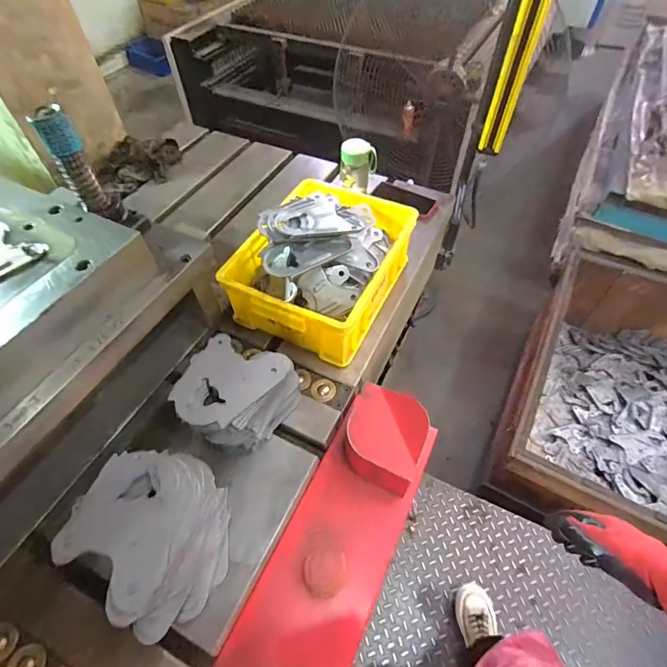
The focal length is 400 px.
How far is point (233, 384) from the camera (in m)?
0.559
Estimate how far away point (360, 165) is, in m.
0.955
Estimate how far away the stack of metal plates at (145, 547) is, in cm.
51.6
